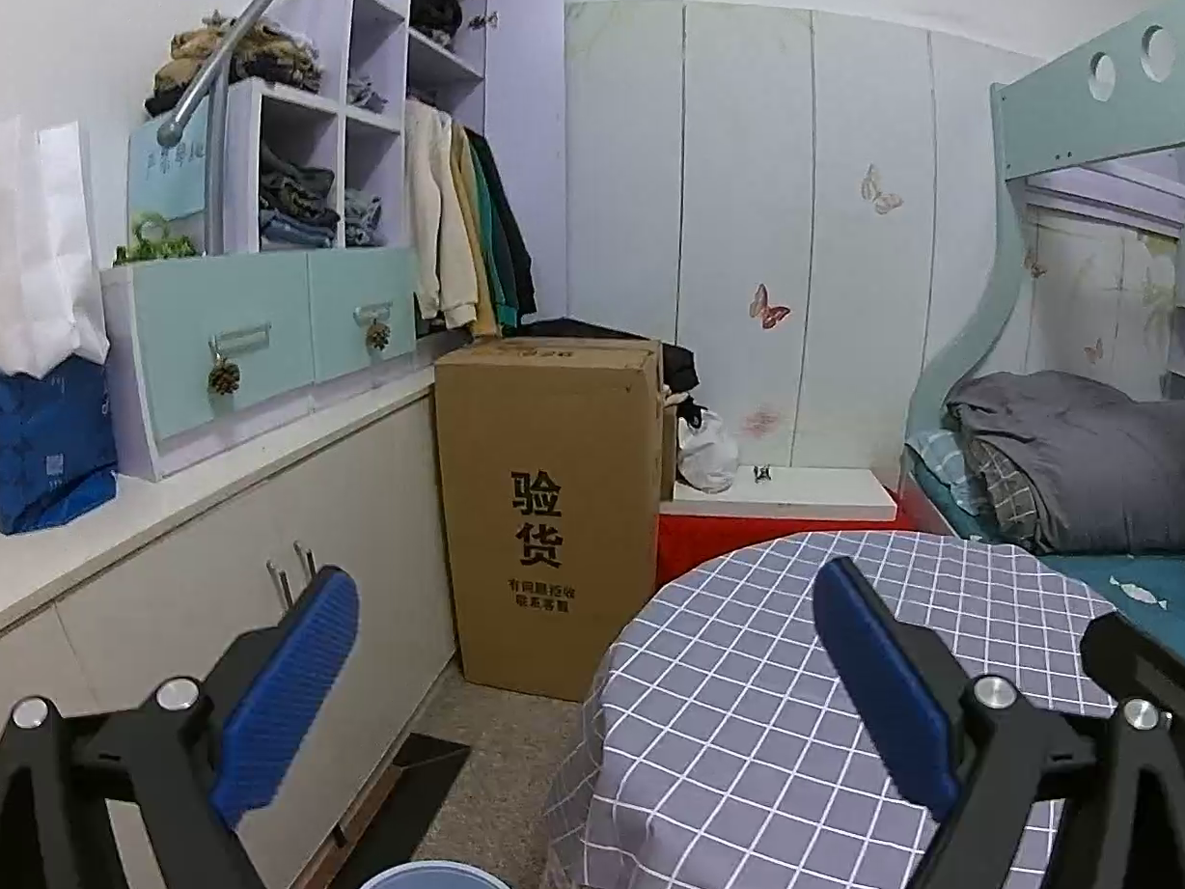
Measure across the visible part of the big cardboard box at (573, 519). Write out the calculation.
Actual span ≈ 46.0 cm
Endpoints: (445, 519), (656, 519)
Apparent span = 656 - 445 = 211 px
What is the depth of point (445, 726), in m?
1.226
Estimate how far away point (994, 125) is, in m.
1.384
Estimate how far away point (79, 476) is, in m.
0.570
